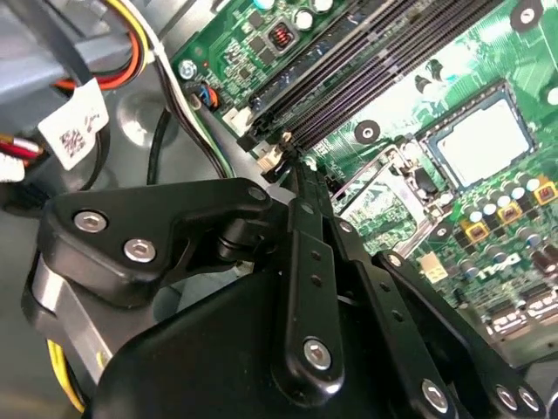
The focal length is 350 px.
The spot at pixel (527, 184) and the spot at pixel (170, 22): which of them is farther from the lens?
the spot at pixel (527, 184)
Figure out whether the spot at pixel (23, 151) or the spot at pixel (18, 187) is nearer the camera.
the spot at pixel (23, 151)
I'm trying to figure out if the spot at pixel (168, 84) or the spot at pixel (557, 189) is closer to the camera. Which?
the spot at pixel (168, 84)
